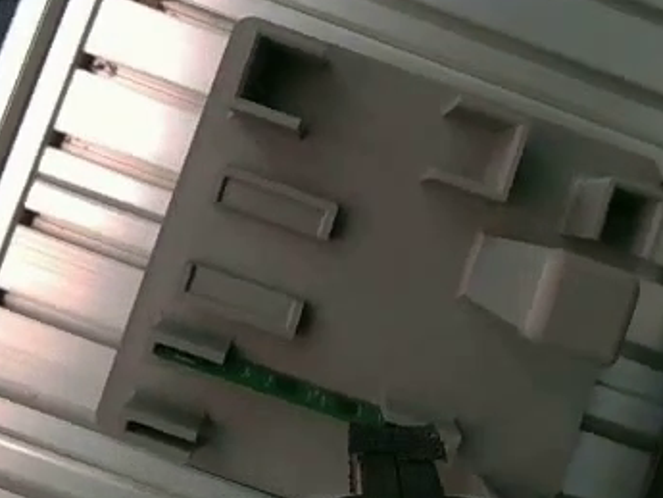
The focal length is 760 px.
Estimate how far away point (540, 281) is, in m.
0.23
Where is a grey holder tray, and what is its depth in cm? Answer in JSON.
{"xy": [362, 212], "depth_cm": 35.7}
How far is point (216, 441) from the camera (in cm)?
35.4
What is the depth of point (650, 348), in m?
0.37
